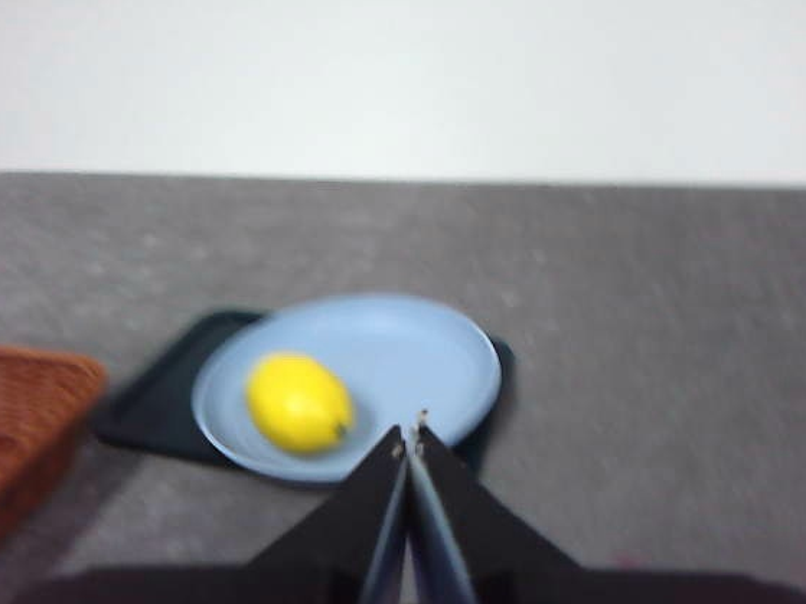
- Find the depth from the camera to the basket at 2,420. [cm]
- 44.5 cm
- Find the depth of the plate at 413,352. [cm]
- 47.9 cm
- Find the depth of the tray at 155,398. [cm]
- 47.3 cm
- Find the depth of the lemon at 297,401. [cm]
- 37.7 cm
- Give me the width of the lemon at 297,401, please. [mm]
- 70 mm
